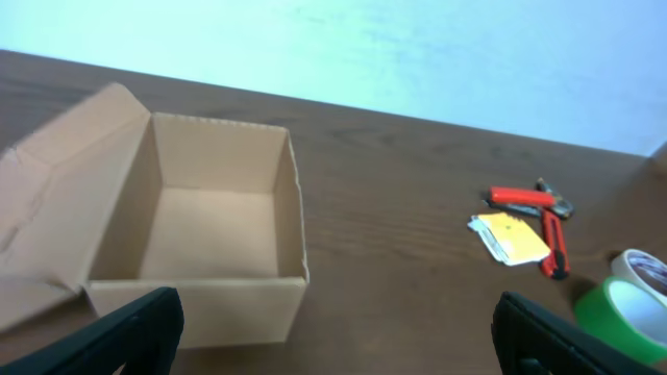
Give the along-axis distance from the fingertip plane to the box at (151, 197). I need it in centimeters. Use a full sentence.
The box at (151, 197) lies ahead of the gripper tips, along the gripper axis, by 23.0 cm.
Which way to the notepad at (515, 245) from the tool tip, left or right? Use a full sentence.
The lateral correction needed for the notepad at (515, 245) is to the right.
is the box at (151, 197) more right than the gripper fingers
No
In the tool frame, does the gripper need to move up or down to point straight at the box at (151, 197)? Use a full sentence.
To aim directly at the box at (151, 197), the end effector must shift, in its own frame, down.
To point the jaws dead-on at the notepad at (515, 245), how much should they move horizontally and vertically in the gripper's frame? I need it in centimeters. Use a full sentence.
The alignment correction needed for the notepad at (515, 245) in the tool frame is 24.4 cm to the right and 19.8 cm down.
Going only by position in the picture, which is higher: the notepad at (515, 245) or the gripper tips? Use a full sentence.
The notepad at (515, 245) is higher in the picture.
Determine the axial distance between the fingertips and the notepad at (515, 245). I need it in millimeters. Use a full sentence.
Along where the gripper points, the separation between its tips and the notepad at (515, 245) is 306 mm.
